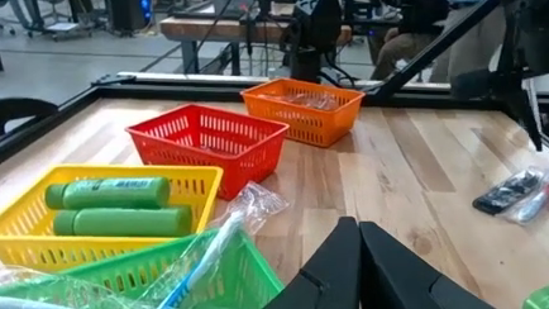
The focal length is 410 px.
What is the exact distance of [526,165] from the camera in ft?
1.72

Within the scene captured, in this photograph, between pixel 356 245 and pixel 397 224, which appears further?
pixel 397 224

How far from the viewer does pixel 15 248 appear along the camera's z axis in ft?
1.05

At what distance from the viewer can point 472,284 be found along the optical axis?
1.060 feet

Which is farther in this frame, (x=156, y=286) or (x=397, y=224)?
(x=397, y=224)

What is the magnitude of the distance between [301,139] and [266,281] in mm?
370

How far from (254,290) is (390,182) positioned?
272mm

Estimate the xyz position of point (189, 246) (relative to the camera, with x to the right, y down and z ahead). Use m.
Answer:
(-0.056, 0.062, 0.278)

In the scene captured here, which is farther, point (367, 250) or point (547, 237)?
point (547, 237)

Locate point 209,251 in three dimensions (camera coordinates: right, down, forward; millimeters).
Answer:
(-43, 65, 278)

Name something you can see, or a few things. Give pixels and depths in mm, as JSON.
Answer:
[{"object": "table", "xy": [405, 210], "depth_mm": 431}]

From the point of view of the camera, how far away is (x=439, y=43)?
2.401ft

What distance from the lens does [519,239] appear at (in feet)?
1.22

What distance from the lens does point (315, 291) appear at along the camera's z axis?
6.6cm

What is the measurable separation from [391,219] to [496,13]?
1.895 feet

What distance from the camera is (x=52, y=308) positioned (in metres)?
0.24

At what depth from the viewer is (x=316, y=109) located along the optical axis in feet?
1.90

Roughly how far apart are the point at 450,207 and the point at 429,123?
29.0cm
